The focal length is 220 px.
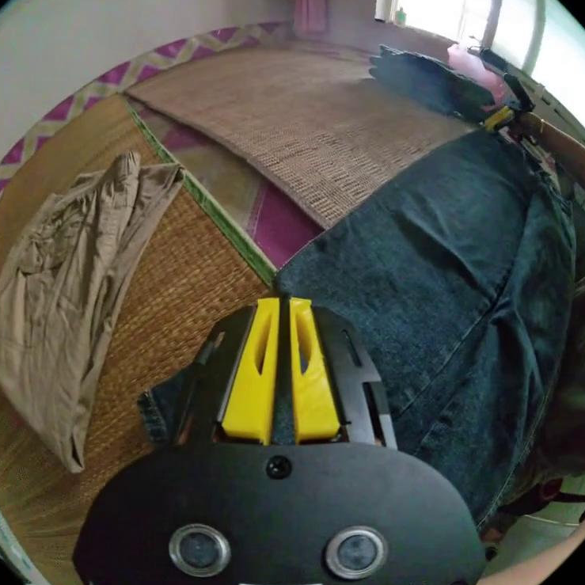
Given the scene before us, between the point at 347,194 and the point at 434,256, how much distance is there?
0.138 m

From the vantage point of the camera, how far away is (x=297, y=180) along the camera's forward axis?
289 millimetres

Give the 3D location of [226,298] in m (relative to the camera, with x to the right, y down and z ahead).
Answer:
(-0.063, 0.006, 0.210)

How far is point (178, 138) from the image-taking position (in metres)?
0.371

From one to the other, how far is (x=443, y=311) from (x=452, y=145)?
423 millimetres

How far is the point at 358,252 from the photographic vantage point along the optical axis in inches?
9.18

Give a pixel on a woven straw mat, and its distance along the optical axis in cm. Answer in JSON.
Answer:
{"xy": [315, 116], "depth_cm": 37.8}

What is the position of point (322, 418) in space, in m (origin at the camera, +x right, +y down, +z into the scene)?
(0.010, 0.040, 0.064)

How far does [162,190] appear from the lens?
256 mm

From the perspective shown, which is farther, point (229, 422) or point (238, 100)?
point (238, 100)

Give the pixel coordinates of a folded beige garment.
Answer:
[62, 290]

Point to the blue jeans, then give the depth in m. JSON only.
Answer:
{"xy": [442, 266], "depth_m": 0.228}

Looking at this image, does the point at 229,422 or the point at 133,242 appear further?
the point at 133,242

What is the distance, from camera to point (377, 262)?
0.227 m

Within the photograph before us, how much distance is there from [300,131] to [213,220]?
0.260 meters

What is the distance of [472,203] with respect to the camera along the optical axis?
0.276 meters

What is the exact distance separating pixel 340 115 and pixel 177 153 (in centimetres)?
34.3

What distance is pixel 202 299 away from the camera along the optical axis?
0.684ft

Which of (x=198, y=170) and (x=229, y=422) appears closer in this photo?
(x=229, y=422)

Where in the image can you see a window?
(457, 5)

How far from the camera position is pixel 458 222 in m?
0.257
